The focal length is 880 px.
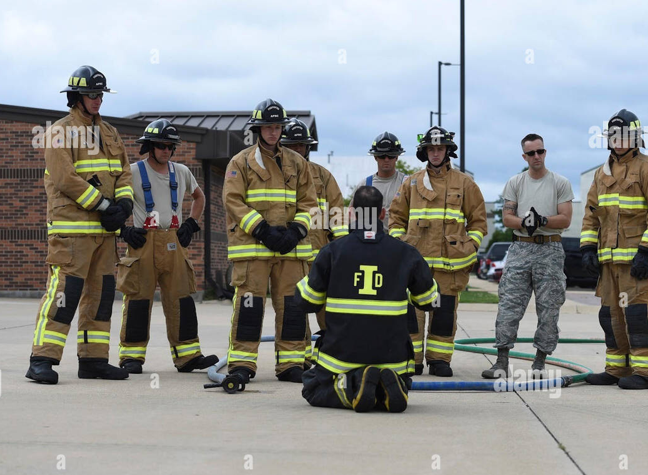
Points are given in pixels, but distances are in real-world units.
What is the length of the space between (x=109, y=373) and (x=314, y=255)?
6.76 ft

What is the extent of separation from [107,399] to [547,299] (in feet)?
12.3

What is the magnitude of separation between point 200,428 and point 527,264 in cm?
373

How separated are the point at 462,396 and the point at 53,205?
139 inches

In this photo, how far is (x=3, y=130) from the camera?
21.0 meters

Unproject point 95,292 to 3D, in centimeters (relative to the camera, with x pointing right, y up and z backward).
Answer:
(-187, -45, -723)

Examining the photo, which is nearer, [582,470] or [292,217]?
[582,470]

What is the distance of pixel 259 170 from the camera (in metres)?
7.15

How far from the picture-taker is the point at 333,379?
19.2 ft

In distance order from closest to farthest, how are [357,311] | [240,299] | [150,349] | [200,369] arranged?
[357,311]
[240,299]
[200,369]
[150,349]

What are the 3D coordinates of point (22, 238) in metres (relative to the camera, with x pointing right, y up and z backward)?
(-7.08, -0.02, -20.89)

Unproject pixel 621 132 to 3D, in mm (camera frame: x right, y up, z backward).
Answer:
(2425, 861, -7148)

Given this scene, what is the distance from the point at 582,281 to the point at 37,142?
23393 millimetres

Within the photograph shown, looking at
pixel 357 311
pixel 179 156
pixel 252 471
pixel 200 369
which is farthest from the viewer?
pixel 179 156

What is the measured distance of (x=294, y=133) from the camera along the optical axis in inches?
334

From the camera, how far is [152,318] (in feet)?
48.2

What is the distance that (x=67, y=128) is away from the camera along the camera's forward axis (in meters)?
7.10

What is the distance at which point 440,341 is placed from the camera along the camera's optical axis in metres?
7.77

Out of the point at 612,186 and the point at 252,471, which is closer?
the point at 252,471

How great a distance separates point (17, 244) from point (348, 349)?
1683 centimetres

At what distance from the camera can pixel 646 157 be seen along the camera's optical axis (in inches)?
282

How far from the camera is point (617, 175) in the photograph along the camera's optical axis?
7175mm

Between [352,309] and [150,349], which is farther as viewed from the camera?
[150,349]
